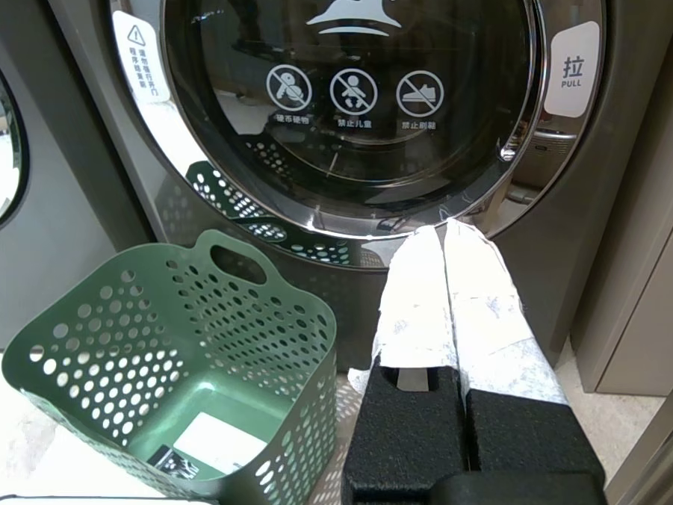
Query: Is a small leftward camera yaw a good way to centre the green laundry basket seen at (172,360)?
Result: yes
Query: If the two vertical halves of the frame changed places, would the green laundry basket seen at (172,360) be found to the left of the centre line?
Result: no
